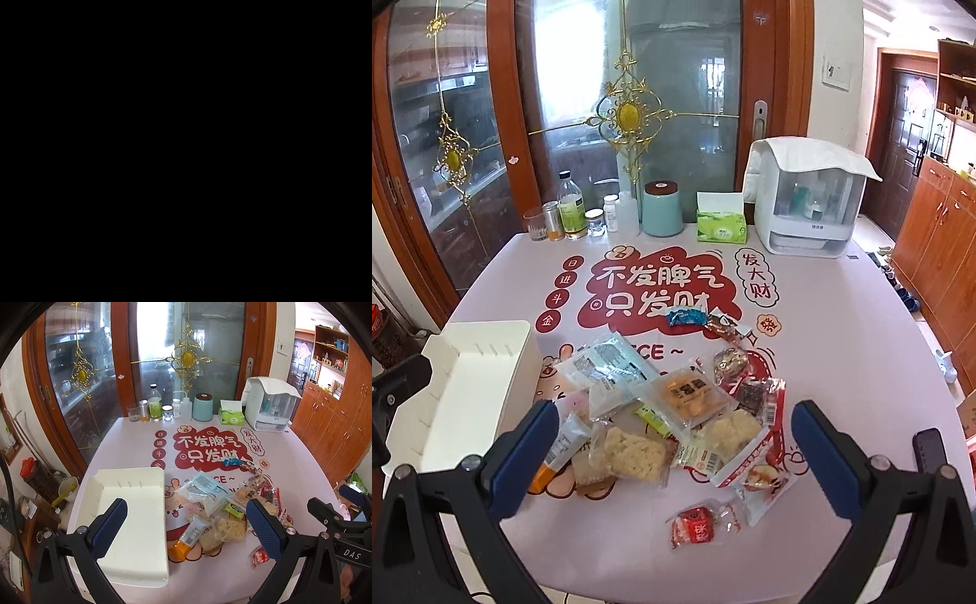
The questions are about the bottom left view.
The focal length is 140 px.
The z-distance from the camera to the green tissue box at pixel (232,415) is 70.2 cm.
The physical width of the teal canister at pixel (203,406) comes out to 10.8 cm.
